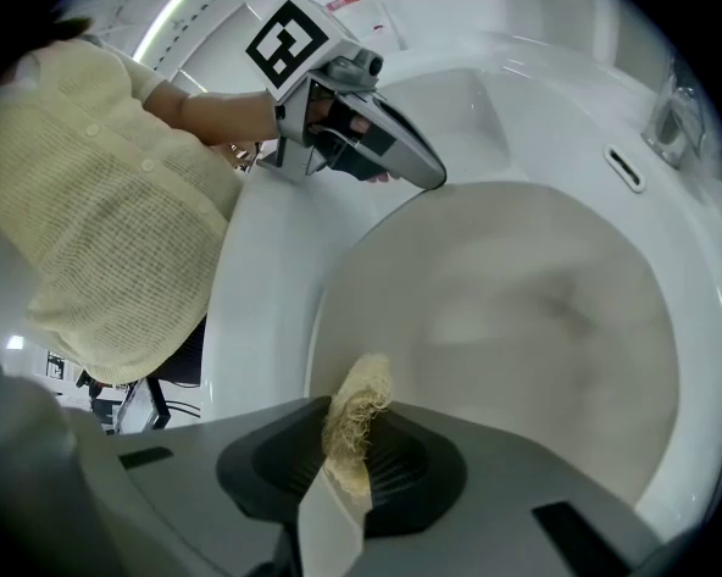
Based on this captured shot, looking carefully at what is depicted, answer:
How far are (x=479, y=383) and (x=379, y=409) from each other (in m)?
0.138

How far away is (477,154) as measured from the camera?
9.70 inches

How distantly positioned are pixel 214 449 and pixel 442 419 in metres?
0.087

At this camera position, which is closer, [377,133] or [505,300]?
[377,133]

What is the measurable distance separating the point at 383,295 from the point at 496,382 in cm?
14.7

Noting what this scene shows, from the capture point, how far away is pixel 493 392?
0.484 feet

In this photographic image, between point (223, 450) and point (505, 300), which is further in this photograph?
point (505, 300)

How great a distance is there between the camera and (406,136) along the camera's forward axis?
0.128 metres

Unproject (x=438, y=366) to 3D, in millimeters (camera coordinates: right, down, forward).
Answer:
(78, 77, 168)

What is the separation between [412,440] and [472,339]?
153mm

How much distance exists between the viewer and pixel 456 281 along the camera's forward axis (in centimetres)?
19.0

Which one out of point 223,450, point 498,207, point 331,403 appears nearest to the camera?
point 223,450

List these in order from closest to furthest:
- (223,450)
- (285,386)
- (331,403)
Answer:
1. (223,450)
2. (331,403)
3. (285,386)

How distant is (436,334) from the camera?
0.180 m

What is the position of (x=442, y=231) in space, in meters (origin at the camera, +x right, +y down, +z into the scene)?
(0.082, -0.058, 0.177)

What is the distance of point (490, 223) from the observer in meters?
0.165

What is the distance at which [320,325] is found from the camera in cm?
13.2

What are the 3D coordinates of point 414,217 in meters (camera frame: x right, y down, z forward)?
(0.051, -0.068, 0.169)

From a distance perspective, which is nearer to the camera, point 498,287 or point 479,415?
point 479,415

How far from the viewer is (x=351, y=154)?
16.2cm

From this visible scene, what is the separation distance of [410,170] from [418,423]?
0.594 ft

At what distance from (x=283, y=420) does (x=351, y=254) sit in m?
0.130

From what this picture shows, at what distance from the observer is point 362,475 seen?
7.5 centimetres
